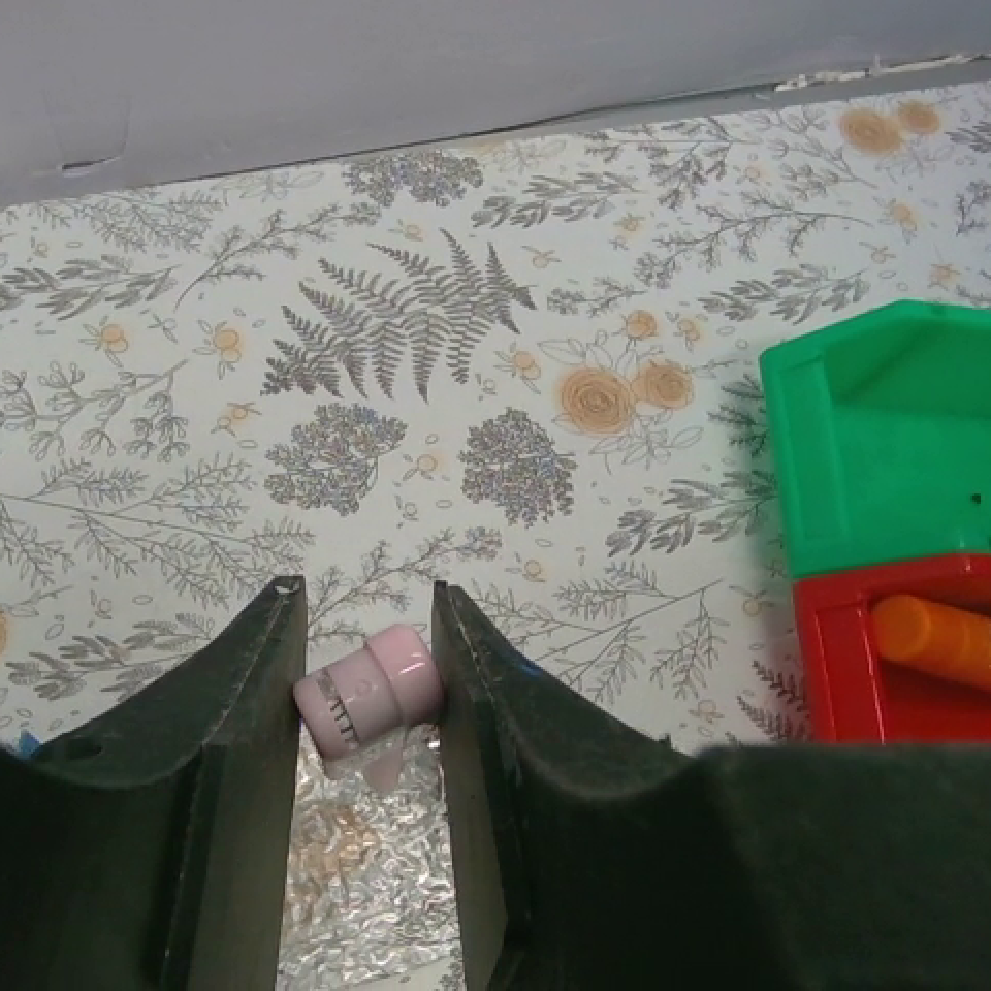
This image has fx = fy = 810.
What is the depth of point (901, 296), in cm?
46.6
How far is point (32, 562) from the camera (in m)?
0.36
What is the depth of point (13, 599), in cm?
35.8
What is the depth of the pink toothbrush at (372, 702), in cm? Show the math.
True size ≈ 1.3 cm
Opposite edges: (352, 653), (386, 735)
Size in pixels = √((386 - 352)² + (735 - 653)²) = 89 px
Depth = focal length · true size / size in pixels = 810 · 1.3 / 89 = 11.8 cm
